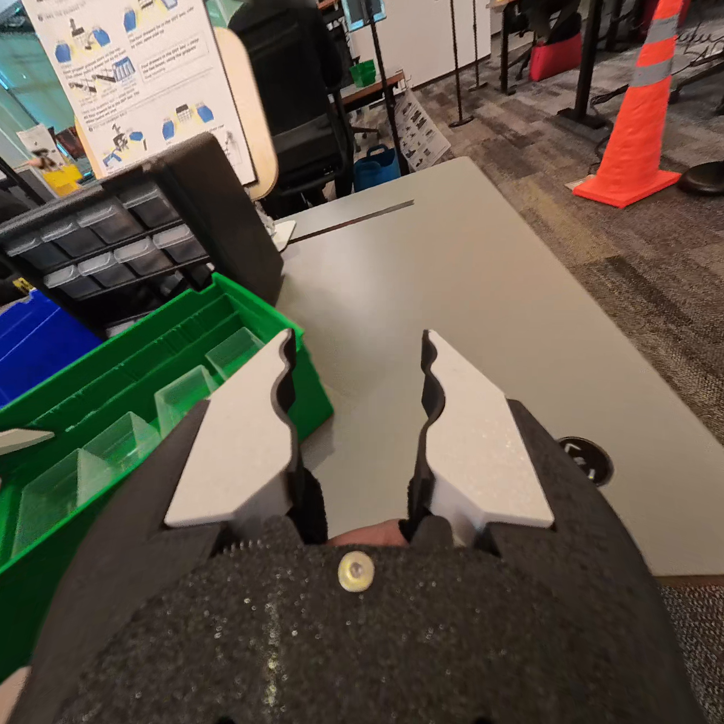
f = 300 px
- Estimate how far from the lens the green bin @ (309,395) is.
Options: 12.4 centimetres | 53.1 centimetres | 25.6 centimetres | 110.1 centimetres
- 25.6 centimetres
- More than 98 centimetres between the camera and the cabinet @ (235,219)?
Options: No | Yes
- No
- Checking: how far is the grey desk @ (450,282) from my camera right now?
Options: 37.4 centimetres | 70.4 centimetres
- 37.4 centimetres
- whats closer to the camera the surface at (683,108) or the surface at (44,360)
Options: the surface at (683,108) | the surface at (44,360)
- the surface at (44,360)
